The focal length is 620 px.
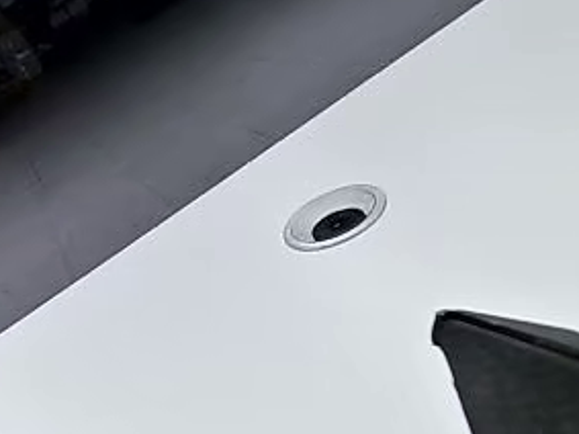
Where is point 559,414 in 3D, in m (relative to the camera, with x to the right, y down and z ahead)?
(0.030, 0.022, 0.073)

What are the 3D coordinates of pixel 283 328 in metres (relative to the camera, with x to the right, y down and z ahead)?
(-0.003, 0.064, 0.356)

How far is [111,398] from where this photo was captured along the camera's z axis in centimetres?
36.9

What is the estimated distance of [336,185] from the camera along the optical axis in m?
0.493

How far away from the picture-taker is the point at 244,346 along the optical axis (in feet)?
1.166

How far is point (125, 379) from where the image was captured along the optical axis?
1.252 feet

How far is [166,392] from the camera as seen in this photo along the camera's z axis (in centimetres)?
34.8

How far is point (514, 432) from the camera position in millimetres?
81

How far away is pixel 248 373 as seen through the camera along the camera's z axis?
13.08 inches

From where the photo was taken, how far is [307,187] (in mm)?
514

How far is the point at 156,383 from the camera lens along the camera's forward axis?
1.185 ft

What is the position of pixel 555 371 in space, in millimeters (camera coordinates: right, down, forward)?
(29, 18, 74)
